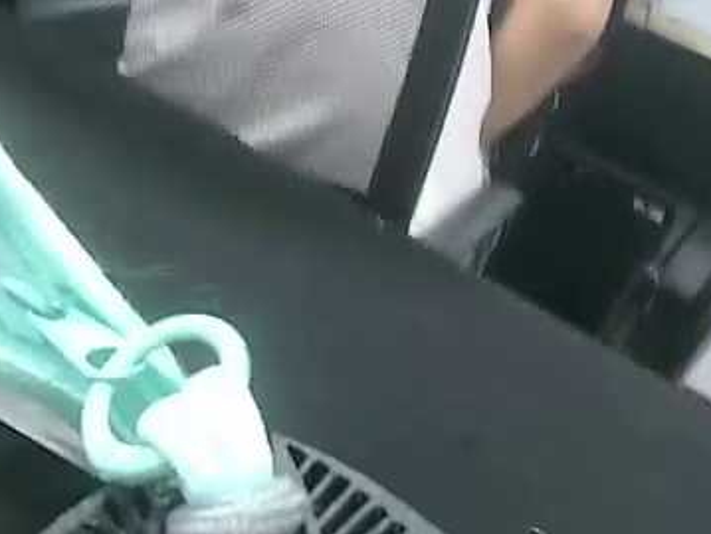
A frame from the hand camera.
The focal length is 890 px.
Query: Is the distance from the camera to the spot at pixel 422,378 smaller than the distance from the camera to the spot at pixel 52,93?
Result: Yes.
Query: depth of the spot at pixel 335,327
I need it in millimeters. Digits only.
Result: 390
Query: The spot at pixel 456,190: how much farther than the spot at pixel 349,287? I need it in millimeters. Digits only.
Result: 302
